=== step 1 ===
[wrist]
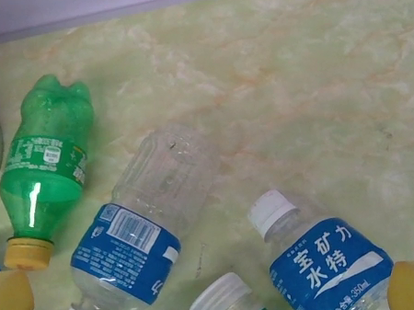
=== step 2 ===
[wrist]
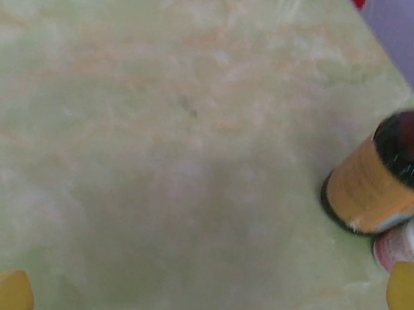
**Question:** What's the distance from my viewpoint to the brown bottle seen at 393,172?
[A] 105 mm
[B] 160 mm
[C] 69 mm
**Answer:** B

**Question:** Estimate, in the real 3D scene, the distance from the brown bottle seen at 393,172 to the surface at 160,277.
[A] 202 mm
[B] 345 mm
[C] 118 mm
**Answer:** C

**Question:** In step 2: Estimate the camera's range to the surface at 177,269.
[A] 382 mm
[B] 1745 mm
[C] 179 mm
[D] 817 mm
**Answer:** C

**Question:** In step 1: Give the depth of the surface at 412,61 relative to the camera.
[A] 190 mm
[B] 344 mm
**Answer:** B

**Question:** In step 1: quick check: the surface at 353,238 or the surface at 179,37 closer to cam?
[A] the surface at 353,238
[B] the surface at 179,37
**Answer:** A

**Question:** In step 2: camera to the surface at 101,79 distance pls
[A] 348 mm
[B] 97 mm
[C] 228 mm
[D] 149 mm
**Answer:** C

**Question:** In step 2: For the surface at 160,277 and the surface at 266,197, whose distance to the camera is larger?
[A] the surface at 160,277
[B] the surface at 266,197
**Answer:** B

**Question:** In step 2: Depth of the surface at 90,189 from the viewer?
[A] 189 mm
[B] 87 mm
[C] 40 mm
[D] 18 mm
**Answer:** A

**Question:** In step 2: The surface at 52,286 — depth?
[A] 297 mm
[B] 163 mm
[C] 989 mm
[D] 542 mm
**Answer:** B

